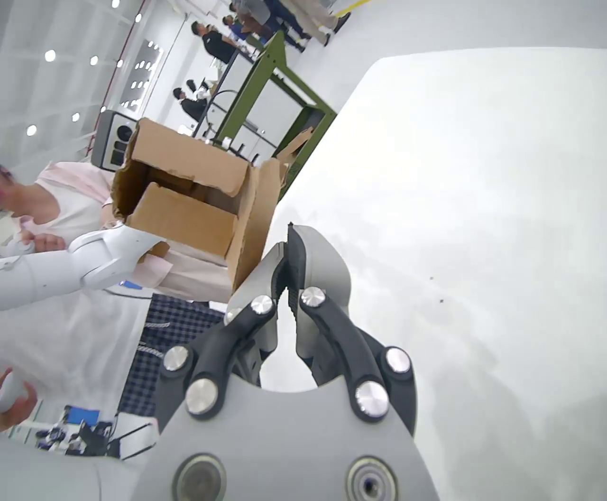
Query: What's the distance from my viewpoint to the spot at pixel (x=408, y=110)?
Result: 33.9 centimetres
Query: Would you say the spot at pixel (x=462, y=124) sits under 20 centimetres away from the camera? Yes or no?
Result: No
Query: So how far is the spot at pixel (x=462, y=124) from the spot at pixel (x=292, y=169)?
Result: 83.2 centimetres
